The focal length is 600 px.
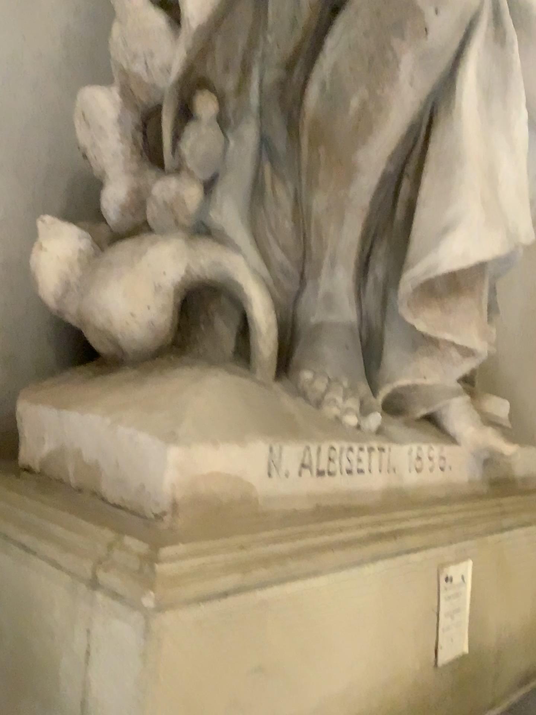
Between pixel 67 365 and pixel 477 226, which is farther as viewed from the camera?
pixel 67 365

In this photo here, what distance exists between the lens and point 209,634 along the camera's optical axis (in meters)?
0.83

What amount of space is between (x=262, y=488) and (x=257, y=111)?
2.66 ft

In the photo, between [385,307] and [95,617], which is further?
[385,307]

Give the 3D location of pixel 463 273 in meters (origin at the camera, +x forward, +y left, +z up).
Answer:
(1.29, -0.42, 0.18)

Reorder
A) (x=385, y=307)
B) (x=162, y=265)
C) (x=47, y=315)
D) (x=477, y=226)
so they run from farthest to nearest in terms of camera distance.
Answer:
(x=47, y=315), (x=385, y=307), (x=162, y=265), (x=477, y=226)

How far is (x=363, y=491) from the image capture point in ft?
4.09

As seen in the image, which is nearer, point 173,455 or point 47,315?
point 173,455

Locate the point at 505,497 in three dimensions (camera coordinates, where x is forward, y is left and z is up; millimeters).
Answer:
(1629, -642, -385)

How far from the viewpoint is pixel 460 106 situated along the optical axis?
116 cm

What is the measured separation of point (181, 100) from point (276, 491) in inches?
33.9

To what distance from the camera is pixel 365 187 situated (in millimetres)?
1314

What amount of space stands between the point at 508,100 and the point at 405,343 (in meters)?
0.55

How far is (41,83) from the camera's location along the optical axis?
68.0 inches

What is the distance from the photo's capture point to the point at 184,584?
806mm

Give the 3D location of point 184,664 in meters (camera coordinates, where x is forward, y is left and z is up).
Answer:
(0.80, 0.11, -0.41)

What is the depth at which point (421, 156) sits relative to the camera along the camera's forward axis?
4.25ft

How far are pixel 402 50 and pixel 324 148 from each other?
0.24 meters

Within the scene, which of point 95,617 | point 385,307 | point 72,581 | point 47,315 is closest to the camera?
point 95,617

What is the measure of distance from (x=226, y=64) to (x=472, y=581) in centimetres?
131

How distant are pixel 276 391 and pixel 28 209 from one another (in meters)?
0.93

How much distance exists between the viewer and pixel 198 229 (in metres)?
1.39

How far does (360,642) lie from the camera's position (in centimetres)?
108
